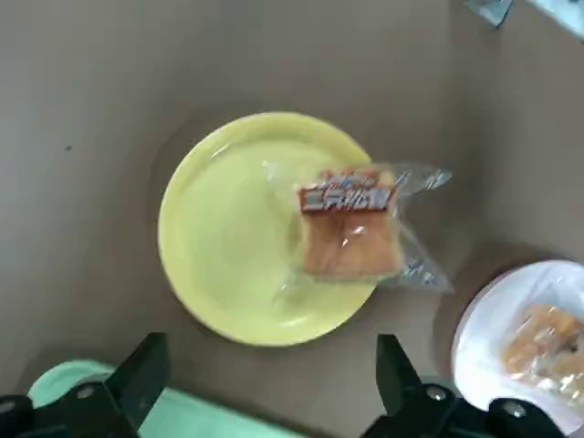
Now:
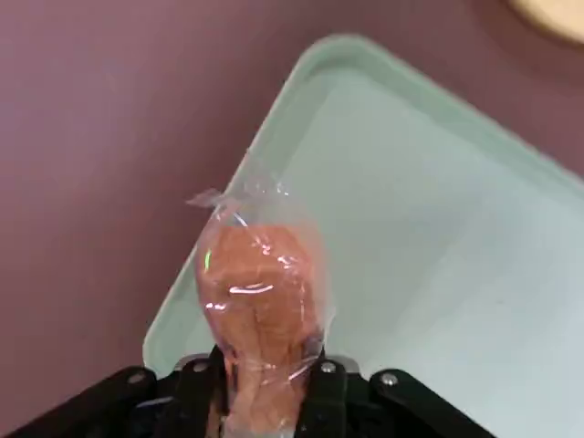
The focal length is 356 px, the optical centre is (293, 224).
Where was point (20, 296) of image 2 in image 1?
out of view
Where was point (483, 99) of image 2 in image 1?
[212, 366]
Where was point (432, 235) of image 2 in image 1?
out of view
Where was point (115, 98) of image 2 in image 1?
out of view
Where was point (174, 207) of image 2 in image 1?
out of view
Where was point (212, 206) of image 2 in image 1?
out of view
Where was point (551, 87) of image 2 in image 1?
[266, 350]
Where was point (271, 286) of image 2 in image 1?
out of view
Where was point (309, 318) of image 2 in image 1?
moved
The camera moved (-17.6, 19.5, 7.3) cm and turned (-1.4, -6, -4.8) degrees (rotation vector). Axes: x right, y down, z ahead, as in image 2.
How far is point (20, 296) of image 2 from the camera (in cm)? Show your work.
In image 1: out of view, so can't triangulate
Depth by eye ≈ 24.1 cm
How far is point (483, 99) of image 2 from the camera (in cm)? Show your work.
In image 1: (212, 366)
Lens distortion: small
Corrected for the turn = (212, 366) rotated by (1.4, 6, 4.8) degrees = (240, 348)
Disparity in y = 348 - 99 = 249 px
Pixels from centre = 348 - 224 = 124 px
Depth = (focal length · move down - pixels from centre · move ahead) / disparity = (356 · 19.5 - 124 · 7.3) / 249 = (6942 - 905.2) / 249 = 6036.8 / 249 = 24.2 cm
